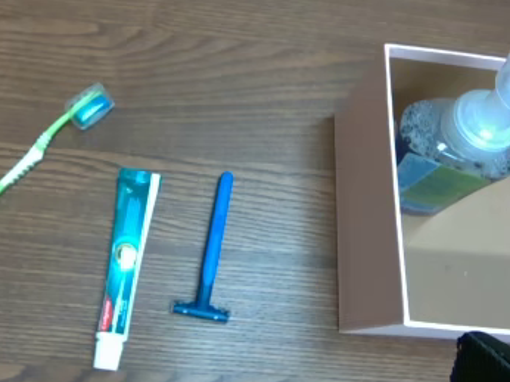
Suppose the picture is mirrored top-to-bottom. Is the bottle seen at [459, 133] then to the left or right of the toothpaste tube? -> right
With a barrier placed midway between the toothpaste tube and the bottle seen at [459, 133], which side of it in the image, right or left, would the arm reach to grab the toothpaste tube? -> left
